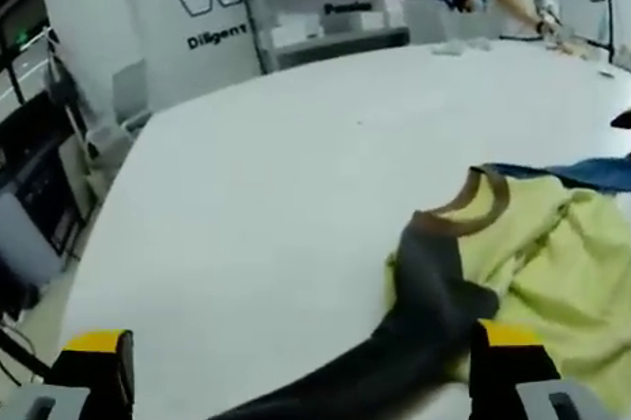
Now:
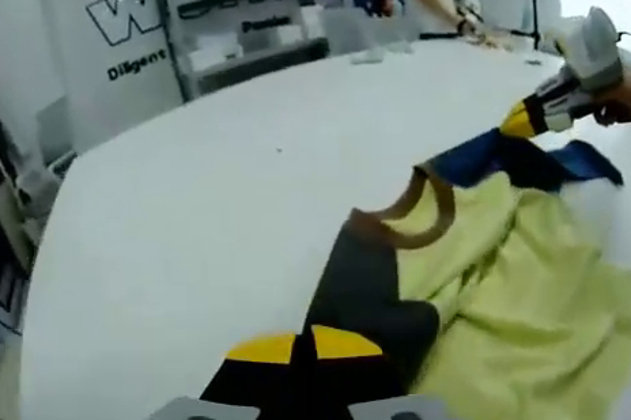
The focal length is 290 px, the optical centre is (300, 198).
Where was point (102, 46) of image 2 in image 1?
[182, 16]
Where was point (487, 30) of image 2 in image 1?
[564, 36]
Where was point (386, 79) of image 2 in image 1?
[464, 72]
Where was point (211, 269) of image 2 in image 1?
[281, 220]
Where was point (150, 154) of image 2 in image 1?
[230, 117]
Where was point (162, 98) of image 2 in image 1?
[241, 69]
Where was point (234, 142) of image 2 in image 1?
[314, 113]
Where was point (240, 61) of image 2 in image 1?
[320, 42]
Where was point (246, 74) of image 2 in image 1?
[327, 53]
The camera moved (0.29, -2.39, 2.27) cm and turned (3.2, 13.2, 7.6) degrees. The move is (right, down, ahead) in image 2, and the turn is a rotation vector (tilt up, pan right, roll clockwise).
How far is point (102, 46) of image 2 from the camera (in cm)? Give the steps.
Same point in image 1: (182, 16)
Lens distortion: too large to triangulate
Depth ~ 171.2 cm
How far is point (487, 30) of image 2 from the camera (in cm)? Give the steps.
Same point in image 1: (564, 36)
Lens distortion: too large to triangulate
Depth ~ 133.8 cm
